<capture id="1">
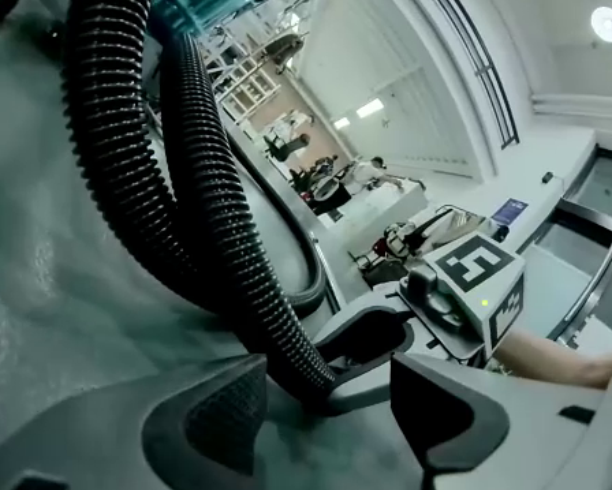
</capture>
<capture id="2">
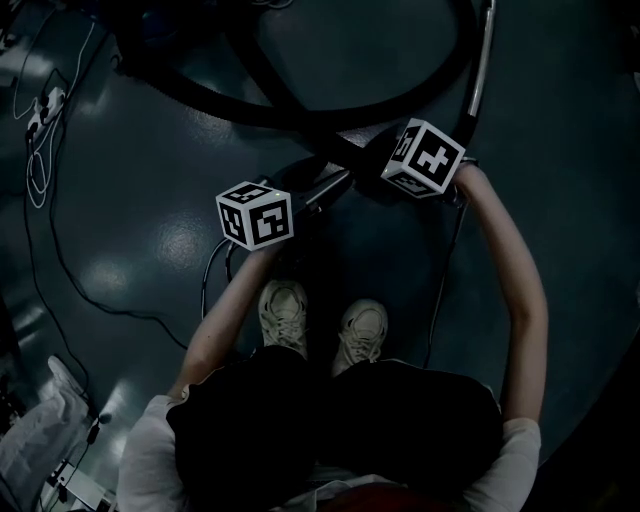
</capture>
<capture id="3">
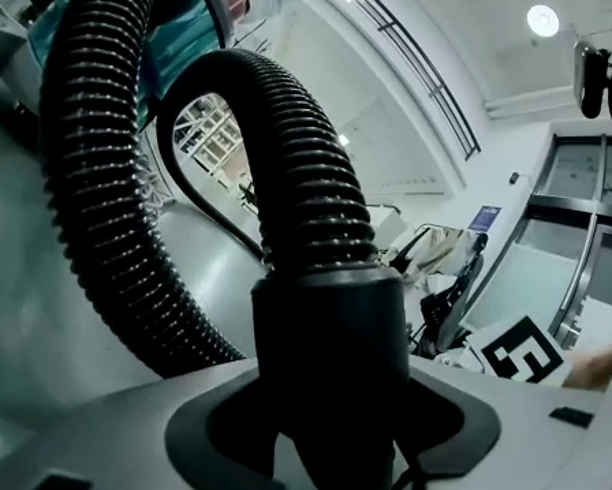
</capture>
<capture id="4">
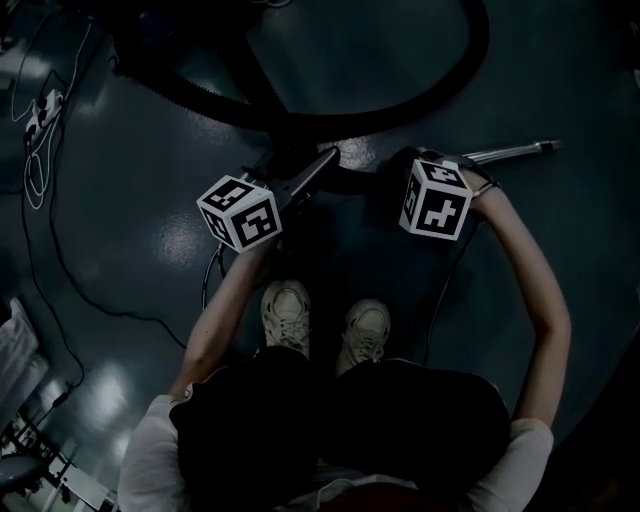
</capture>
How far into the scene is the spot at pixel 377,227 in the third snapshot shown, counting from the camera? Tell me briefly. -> Around 3.20 metres.
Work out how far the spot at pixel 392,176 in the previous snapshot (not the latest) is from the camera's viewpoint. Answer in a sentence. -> The camera is 4.40 metres from the spot at pixel 392,176 in the previous snapshot (not the latest).
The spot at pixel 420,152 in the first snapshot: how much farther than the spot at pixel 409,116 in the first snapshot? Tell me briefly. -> 0.60 metres behind.
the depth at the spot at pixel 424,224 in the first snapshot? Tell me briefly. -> Around 2.21 metres.
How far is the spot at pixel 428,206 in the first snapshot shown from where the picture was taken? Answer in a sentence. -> That's 3.06 metres.
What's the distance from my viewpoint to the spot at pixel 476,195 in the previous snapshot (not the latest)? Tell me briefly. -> 2.48 metres from the camera.
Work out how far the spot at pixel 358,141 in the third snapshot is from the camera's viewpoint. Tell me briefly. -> Close to 4.26 metres.
